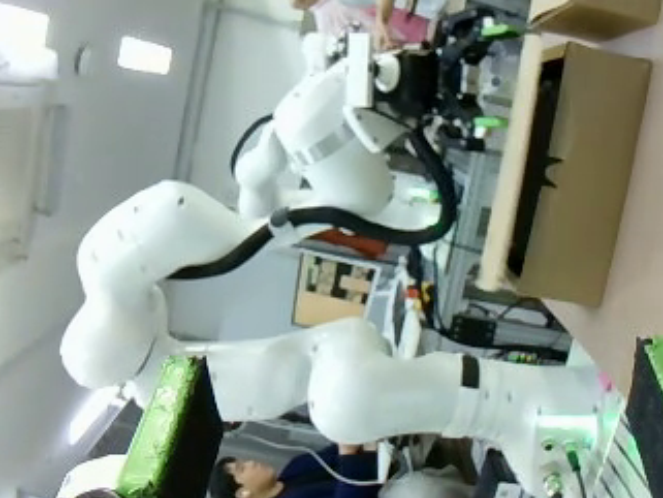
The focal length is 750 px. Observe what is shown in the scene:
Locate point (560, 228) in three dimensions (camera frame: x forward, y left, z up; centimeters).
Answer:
(67.2, -21.1, 1.7)

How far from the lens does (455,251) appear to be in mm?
2439

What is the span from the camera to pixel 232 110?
5872mm

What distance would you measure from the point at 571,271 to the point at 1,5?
8.732 ft

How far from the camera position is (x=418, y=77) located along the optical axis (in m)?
0.773

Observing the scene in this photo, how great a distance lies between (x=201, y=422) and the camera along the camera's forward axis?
13.6 centimetres

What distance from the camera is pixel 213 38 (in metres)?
5.755

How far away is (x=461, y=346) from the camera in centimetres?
256.0

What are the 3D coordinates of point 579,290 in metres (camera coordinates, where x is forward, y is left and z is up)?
(0.683, -0.232, -0.042)

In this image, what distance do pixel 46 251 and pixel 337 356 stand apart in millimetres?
2997

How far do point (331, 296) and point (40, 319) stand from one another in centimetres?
148.6

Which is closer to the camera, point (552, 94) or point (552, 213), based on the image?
point (552, 213)

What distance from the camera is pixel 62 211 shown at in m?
3.704

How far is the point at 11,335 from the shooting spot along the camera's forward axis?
3316 mm

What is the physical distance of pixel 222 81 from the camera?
19.117ft

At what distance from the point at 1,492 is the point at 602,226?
11.879 ft

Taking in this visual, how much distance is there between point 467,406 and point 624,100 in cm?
46.7

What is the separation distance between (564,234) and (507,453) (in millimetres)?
426

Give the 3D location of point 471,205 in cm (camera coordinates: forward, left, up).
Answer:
(243.3, -45.9, 13.9)
